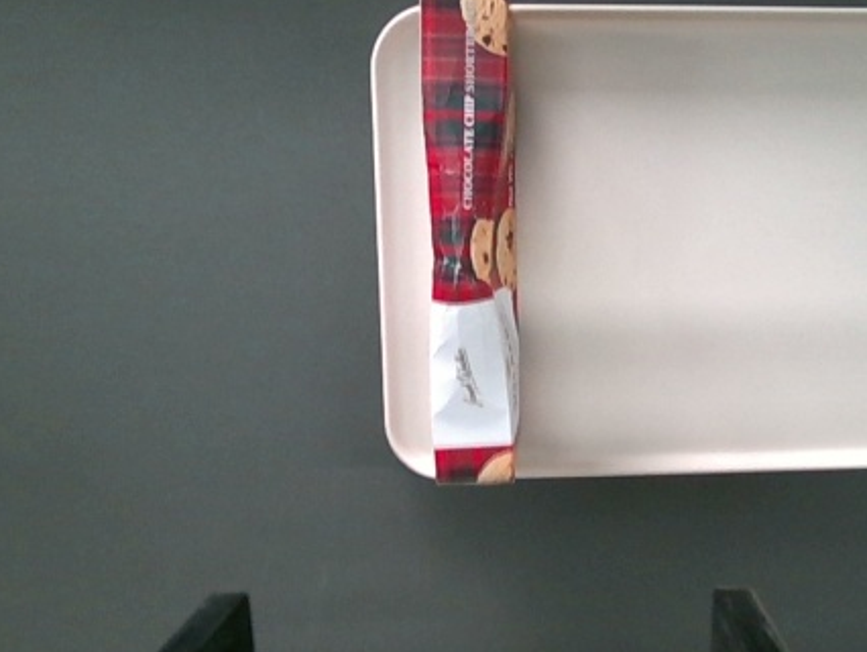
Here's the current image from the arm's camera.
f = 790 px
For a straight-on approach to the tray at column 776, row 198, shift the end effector 6 inches right and 3 inches up.
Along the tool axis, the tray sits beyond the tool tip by 11 inches.
